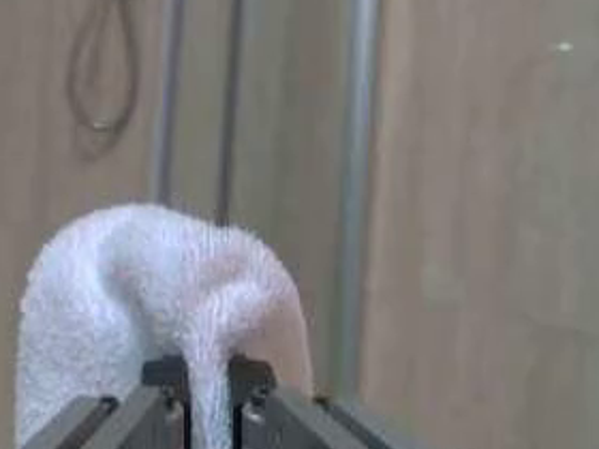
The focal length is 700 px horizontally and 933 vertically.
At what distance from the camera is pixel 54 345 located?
217 millimetres

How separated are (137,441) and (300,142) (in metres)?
0.86

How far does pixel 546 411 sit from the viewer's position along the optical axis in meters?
0.93

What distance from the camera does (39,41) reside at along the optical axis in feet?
3.87

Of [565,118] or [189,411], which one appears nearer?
[189,411]

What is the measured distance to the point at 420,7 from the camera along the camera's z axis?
0.98 metres

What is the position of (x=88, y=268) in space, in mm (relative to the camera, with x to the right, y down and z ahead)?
(-70, 11, 223)

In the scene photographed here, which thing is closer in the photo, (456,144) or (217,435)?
(217,435)

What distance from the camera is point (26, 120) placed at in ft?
3.88

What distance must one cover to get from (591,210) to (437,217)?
0.18 meters

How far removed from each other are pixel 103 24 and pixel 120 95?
0.10 meters

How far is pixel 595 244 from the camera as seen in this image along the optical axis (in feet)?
2.99

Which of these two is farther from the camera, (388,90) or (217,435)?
(388,90)

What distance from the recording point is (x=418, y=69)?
0.98 meters

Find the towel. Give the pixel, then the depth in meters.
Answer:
[155,323], 0.211 meters

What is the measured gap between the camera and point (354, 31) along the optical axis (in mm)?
972

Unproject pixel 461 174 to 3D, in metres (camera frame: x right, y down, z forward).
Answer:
(0.206, -0.052, 0.961)

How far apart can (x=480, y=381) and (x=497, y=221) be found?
156 mm
